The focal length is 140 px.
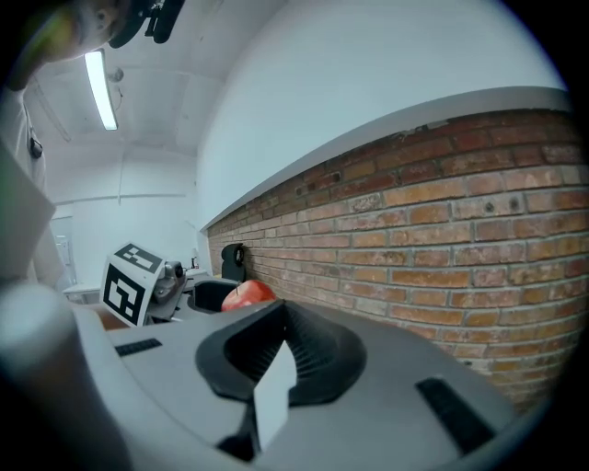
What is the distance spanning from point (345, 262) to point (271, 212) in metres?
0.480

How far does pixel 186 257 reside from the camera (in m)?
1.912

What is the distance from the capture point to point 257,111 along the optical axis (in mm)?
560

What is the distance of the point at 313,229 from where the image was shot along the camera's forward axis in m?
0.563

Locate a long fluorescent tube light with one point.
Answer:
[99,88]

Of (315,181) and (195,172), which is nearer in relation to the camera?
(315,181)

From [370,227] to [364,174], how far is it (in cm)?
17.0

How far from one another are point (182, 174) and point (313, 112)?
8.669 ft

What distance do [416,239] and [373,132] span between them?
30.5cm

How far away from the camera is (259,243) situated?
873mm

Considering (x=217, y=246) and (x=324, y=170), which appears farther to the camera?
(x=217, y=246)

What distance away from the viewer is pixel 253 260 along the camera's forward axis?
3.133 ft

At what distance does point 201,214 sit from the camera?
1705 mm

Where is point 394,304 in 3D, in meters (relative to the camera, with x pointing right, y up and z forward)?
(0.312, -0.215, 0.346)

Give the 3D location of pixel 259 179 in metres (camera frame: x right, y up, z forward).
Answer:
(-0.146, 0.238, 0.576)

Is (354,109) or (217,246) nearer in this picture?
(354,109)

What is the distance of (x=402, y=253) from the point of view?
1.093ft

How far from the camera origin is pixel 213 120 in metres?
1.222
